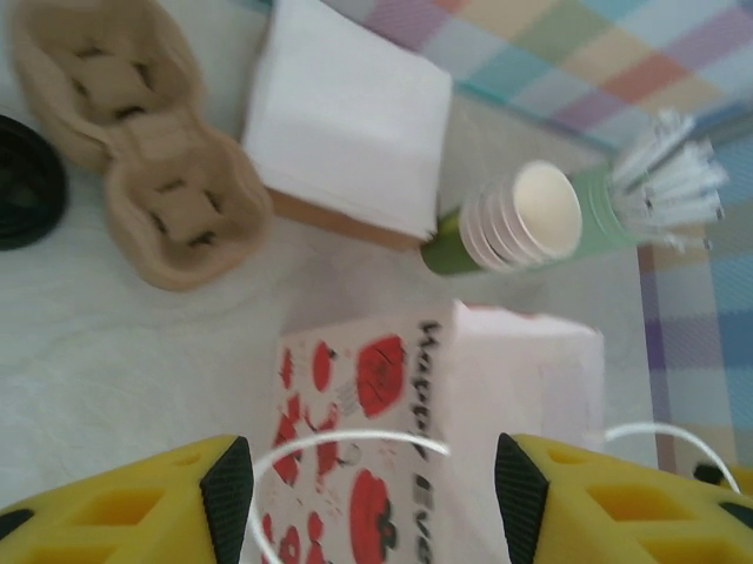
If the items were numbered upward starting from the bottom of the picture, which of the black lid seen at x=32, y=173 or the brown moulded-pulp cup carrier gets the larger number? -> the brown moulded-pulp cup carrier
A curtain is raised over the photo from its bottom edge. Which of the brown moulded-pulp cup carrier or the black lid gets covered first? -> the black lid
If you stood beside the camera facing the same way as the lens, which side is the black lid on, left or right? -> left
